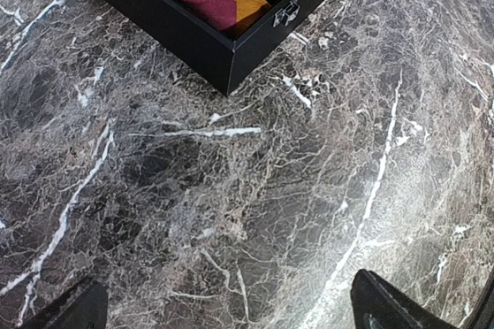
Input: Are you pointing at the black compartment box at (222, 58) closely enough that the miss is under 3 cm? True or false?
Output: False.
